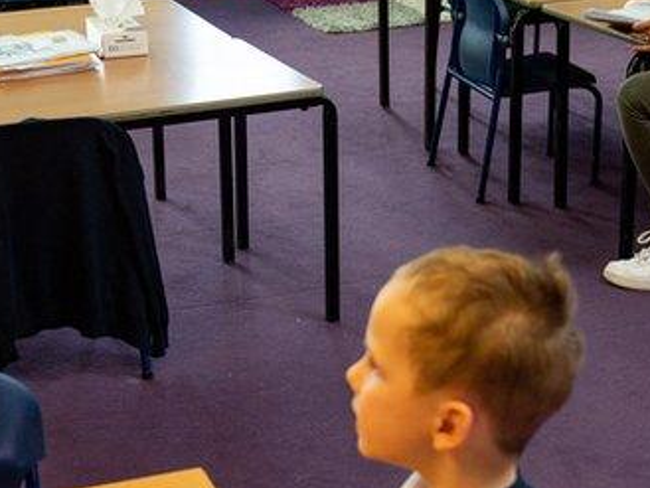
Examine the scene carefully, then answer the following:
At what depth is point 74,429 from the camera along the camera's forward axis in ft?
12.3

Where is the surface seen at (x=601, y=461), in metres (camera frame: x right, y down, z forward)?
(0.59, 0.47, 3.58)

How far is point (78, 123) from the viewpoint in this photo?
3.61m

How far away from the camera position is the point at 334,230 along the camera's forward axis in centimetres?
420

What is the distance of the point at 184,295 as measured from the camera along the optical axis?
4.49 m

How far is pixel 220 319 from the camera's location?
4.33 m

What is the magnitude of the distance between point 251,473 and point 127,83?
1032 mm

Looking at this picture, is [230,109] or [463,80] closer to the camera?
[230,109]

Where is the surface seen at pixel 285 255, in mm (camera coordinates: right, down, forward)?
(-112, 34, 4759)

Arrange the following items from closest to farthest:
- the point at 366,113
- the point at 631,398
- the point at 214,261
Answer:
the point at 631,398
the point at 214,261
the point at 366,113

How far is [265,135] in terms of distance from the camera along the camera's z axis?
5.87 metres

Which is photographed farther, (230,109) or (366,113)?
(366,113)

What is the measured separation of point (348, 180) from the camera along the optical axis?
17.6 feet

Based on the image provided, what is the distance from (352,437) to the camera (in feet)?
12.0

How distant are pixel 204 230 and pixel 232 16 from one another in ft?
8.96

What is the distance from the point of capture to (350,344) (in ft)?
13.6

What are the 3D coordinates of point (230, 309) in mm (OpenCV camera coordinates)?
(-248, 171, 4391)

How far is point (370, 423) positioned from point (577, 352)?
8.7 inches

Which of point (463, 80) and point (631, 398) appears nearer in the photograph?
point (631, 398)

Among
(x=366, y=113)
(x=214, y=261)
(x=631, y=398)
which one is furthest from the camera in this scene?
(x=366, y=113)

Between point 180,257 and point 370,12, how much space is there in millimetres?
2978

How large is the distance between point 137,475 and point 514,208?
6.25 ft

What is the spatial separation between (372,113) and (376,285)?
163 centimetres
